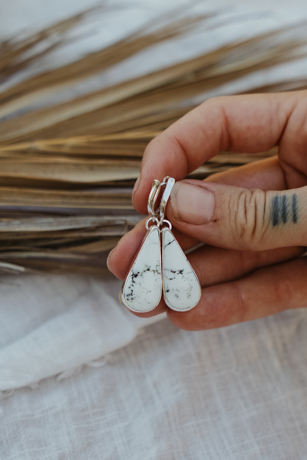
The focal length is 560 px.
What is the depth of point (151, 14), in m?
0.25
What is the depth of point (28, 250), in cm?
23.4
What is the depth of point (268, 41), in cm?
25.1
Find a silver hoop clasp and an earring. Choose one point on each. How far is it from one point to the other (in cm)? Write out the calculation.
Silver hoop clasp: pixel (164, 198), depth: about 18.9 cm
Earring: pixel (159, 266), depth: about 19.0 cm
Difference across the image: about 2.3 cm
Depth difference = 19.0 - 18.9 = 0.1 cm
Distance = sqrt(difference across the image^2 + depth difference^2) = sqrt(2.3^2 + 0.1^2) = 2.3 cm
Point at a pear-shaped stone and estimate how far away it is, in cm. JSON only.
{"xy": [144, 275], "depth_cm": 18.8}
